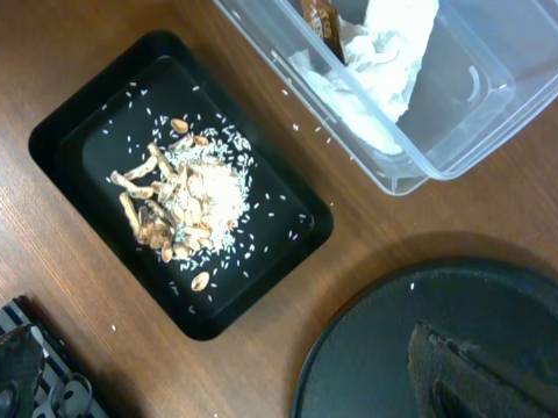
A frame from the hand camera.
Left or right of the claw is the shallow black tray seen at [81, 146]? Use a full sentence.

To grasp the shallow black tray seen at [81, 146], the jaws have to slide left.

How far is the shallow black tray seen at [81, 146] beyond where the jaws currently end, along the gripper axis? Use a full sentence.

The gripper's remaining advance to be level with the shallow black tray seen at [81, 146] is 32.4 cm.

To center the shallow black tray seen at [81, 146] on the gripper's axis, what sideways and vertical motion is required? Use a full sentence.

In gripper coordinates, pointing the fingers straight at the shallow black tray seen at [81, 146] calls for a shift of 15.9 cm to the left and 4.5 cm down.

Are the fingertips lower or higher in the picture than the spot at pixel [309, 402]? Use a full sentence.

In the picture, the fingertips appear higher than the spot at pixel [309, 402].

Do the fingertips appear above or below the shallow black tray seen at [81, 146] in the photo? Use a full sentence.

The fingertips appear below the shallow black tray seen at [81, 146] in the photo.

